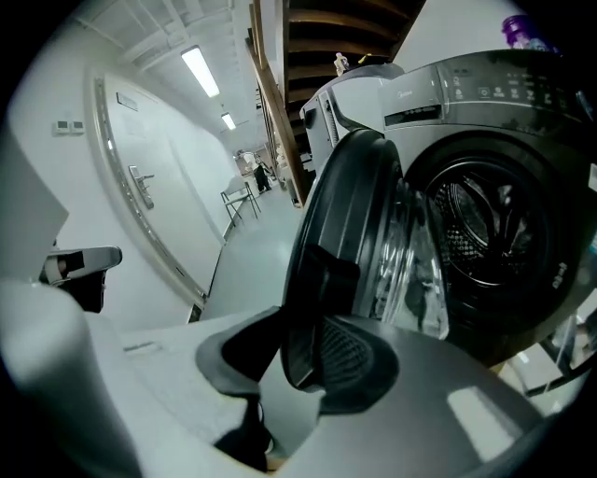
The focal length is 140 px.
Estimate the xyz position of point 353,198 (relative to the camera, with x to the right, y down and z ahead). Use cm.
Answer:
(4.1, -3.0, 9.8)

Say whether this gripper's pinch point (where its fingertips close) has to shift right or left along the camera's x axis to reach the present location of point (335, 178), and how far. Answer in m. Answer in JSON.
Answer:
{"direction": "right", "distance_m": 0.035}

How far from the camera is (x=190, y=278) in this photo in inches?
35.83

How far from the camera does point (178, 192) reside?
1077mm

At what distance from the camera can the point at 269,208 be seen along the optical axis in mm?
2572

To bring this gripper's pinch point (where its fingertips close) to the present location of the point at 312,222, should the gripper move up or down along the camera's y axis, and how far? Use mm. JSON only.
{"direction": "up", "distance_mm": 64}

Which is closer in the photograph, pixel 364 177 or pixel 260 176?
pixel 364 177

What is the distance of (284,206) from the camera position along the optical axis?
2383mm

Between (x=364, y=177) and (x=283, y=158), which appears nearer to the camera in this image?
(x=364, y=177)

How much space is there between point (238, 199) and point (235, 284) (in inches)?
58.31

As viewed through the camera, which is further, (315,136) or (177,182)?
(177,182)

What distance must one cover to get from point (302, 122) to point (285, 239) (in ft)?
4.930

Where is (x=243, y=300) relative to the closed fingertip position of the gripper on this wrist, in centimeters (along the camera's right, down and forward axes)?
(-38.2, 38.7, 82.0)

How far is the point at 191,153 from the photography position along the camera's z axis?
4.996 feet

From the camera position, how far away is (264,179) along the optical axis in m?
4.141

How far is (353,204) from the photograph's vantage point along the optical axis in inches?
3.86

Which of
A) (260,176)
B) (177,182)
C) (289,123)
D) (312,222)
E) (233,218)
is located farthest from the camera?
(260,176)

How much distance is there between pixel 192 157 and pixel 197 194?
659 mm

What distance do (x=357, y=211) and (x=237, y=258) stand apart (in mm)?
1515

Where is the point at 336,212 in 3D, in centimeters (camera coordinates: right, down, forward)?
(2.7, -1.9, 9.9)

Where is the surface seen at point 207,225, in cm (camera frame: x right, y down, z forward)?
(-106.8, -15.5, 149.2)

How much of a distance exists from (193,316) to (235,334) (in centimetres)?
116.2

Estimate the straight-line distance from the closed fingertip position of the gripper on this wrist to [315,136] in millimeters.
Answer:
984

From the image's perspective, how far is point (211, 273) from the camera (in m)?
1.235

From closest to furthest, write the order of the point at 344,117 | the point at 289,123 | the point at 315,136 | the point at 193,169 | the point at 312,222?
the point at 312,222 < the point at 344,117 < the point at 315,136 < the point at 289,123 < the point at 193,169

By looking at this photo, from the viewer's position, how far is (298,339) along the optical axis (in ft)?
0.316

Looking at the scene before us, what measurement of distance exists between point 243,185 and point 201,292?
1.867 meters
